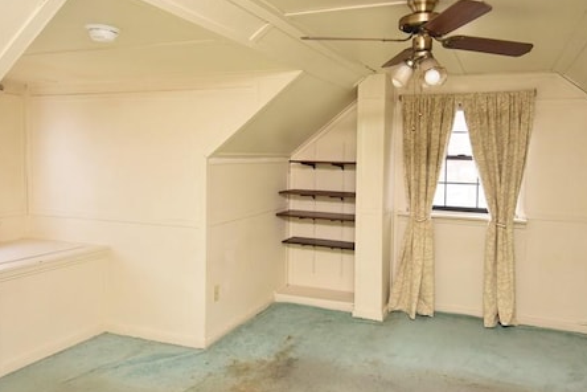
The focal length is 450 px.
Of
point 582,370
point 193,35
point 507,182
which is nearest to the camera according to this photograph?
point 193,35

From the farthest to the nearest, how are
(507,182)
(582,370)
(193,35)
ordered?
(507,182) > (582,370) > (193,35)

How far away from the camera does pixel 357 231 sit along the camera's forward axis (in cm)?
419

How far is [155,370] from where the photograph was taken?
3292mm

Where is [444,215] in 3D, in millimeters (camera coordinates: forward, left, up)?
(4243, -1463, -182)

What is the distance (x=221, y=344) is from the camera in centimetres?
370

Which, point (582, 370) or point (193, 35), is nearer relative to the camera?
point (193, 35)

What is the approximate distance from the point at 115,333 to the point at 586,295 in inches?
159

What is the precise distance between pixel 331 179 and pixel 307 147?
429mm

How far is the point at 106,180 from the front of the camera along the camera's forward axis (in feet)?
13.1

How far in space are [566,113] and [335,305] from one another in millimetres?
2757

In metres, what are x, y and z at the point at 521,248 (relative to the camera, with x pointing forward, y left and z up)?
(3.98, -2.09, -0.48)

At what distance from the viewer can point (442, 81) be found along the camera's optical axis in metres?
2.13

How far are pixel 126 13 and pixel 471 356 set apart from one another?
3.22m

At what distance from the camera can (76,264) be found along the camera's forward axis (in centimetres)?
375

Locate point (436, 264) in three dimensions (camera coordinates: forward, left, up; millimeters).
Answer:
(4313, -1400, -659)

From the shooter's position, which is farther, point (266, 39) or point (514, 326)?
point (514, 326)

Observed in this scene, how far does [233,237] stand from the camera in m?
4.00

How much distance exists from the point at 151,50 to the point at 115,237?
182 centimetres

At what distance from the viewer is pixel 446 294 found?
14.1 feet

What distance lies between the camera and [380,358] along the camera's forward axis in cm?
339

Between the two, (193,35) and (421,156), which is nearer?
(193,35)

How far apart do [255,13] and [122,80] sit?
1.91 m
